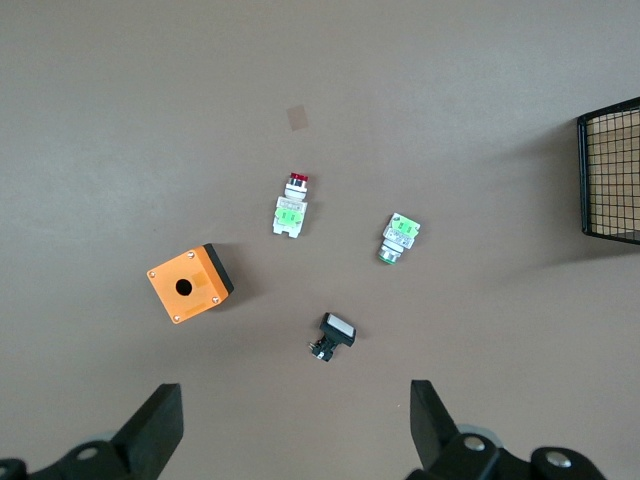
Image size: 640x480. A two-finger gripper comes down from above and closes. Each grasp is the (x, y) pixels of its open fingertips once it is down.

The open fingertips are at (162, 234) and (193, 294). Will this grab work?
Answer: No

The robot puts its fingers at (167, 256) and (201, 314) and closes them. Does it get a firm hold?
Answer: Yes

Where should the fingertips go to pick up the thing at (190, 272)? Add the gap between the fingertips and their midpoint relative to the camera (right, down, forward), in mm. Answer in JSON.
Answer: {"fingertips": [[170, 254], [201, 314]], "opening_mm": 90, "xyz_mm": [-183, 54, 519]}

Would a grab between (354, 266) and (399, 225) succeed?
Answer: No

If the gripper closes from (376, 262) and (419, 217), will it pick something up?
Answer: Yes

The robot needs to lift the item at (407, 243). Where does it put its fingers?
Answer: [[375, 230], [414, 247]]

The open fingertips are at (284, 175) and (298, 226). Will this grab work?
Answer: No

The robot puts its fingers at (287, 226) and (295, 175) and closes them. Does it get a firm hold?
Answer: No

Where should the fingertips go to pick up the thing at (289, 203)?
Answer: [[271, 201], [313, 209]]

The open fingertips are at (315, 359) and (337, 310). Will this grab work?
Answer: Yes

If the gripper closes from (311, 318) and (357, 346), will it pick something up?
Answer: Yes

